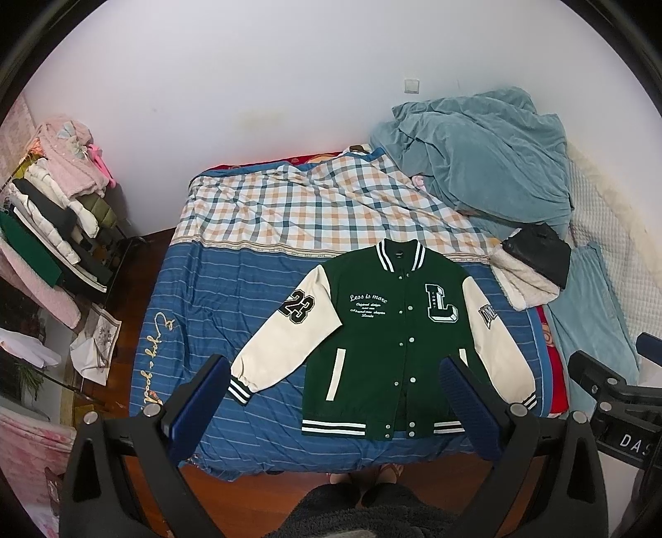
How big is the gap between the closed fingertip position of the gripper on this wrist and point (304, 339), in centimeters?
60.6

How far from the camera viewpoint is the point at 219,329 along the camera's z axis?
75.1 cm

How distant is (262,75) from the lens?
0.886 m

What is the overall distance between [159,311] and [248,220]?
52.3 cm

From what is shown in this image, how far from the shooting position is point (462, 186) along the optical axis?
0.844 meters

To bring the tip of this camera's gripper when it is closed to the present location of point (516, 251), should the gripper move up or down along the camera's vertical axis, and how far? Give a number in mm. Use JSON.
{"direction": "up", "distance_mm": 130}

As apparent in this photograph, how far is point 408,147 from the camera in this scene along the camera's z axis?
100.2cm

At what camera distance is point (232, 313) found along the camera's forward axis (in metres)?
0.780

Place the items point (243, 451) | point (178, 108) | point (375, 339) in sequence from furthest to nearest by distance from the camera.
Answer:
point (178, 108)
point (375, 339)
point (243, 451)

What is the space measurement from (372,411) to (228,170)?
1.319 meters

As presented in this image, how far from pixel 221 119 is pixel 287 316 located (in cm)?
109.4

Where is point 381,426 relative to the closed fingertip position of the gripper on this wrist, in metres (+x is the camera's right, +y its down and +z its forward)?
(0.125, 0.345, 0.438)

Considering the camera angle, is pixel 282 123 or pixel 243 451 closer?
pixel 243 451

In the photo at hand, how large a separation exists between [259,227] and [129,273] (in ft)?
4.528

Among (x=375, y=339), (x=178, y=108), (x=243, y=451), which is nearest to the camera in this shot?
(x=243, y=451)

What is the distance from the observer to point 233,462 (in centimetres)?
52.0

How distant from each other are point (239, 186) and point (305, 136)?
0.441 metres

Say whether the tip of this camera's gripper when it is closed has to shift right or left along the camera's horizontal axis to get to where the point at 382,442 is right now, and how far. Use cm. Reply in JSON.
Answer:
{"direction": "right", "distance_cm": 13.0}

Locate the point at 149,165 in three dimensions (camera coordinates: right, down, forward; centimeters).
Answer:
(-115.9, -71.7, 117.3)

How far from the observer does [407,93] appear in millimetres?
994

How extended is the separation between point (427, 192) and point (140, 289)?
1.860 m

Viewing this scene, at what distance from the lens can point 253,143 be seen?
120.7cm

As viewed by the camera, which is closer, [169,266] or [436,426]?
[436,426]

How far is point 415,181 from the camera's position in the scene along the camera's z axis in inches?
39.67

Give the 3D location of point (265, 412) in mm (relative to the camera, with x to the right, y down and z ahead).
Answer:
(-181, 356, 596)

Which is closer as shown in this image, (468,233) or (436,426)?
(436,426)

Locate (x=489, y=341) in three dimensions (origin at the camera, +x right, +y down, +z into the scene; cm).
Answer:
(48.2, 19.3, 66.0)
